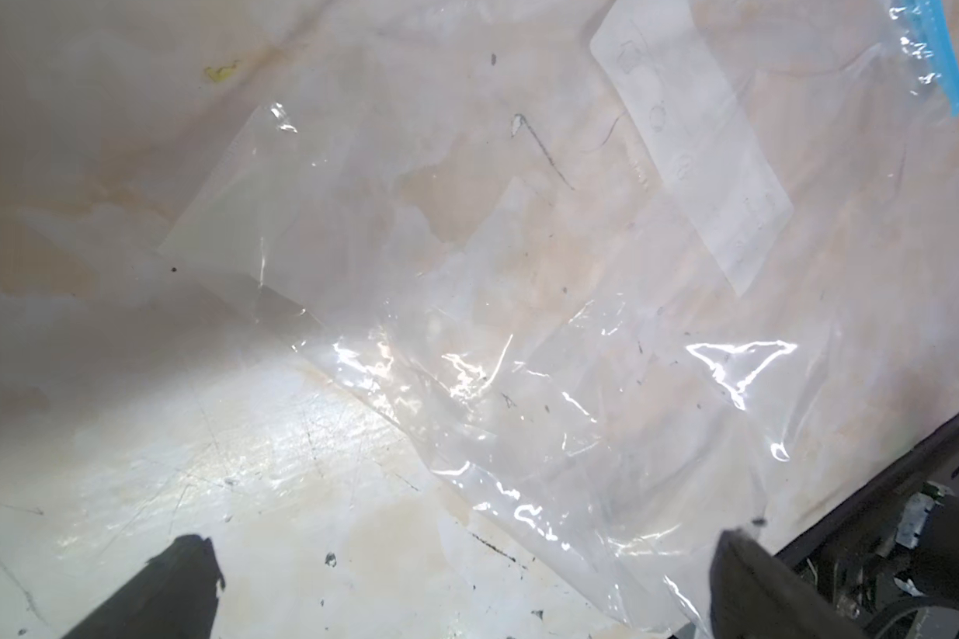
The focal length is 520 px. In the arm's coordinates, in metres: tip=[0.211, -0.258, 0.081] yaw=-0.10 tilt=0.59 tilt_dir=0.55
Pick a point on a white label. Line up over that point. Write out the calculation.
White label: pixel (648, 45)
Where the gripper would land: (337, 423)
Error right in the image ≈ 0.121 m
Error up in the image ≈ 0.117 m
Image right, in the arm's axes = (cos(yaw), sin(yaw)) = (cos(-0.10), sin(-0.10)) = (0.995, -0.100)
Image up, in the arm's axes = (-sin(yaw), cos(yaw)) = (0.100, 0.995)
Move = error right * image right + error up * image up = 0.121 * (0.995, -0.100) + 0.117 * (0.100, 0.995) = (0.132, 0.104) m
Target = tip + move = (0.211, -0.258) + (0.132, 0.104) = (0.343, -0.154) m
Distance to move = sqrt(0.132^2 + 0.104^2) = 0.168 m
Already lined up (within 0.02 m)? 0.168 >= 0.02, so no
